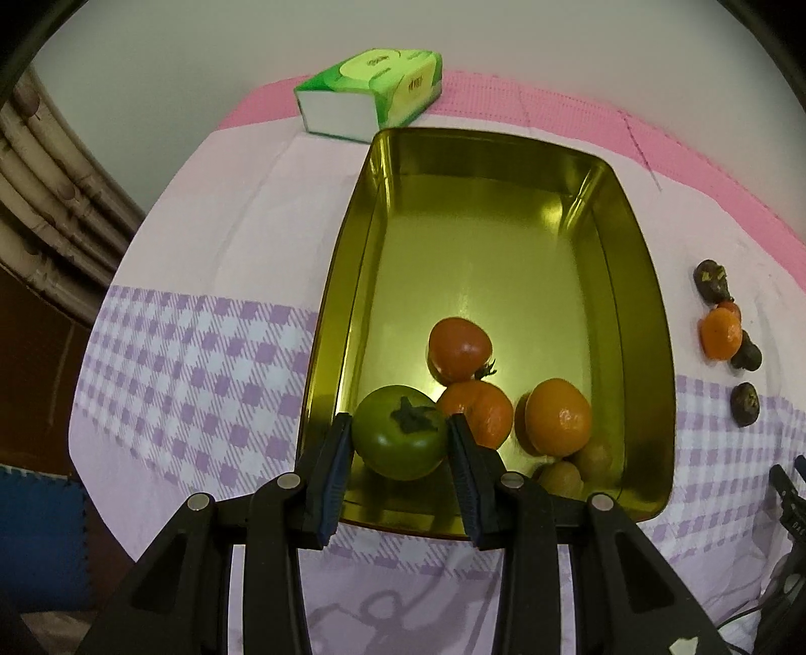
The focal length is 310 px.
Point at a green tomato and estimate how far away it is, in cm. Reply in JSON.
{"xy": [398, 436], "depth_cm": 9.9}
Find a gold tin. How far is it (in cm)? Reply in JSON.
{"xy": [650, 323], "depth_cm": 13.4}
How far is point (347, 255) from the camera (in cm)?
15.7
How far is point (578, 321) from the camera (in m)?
0.17
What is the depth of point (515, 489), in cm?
7.1
